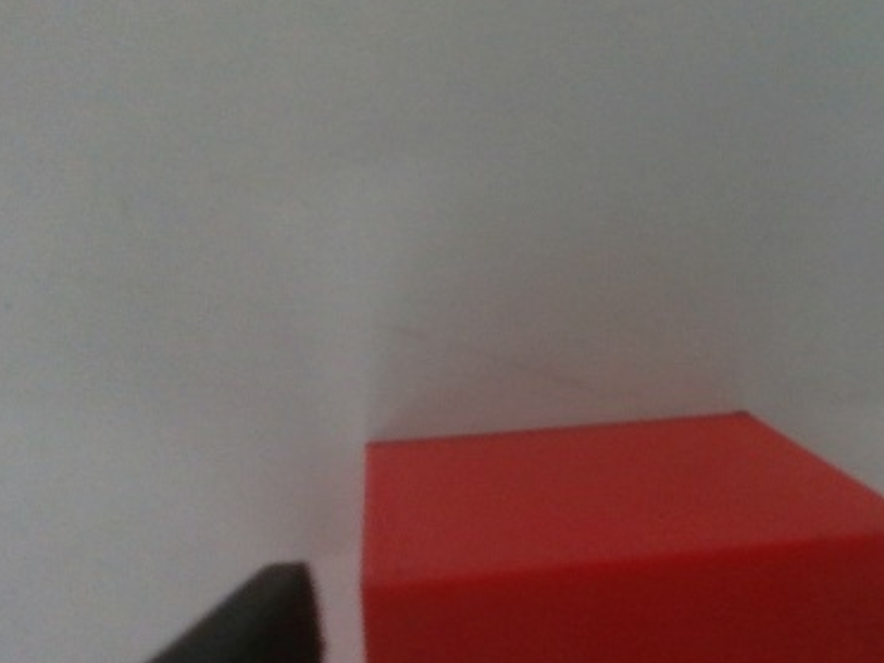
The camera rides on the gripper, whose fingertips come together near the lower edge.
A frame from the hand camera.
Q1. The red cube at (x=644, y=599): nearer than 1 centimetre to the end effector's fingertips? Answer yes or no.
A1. No

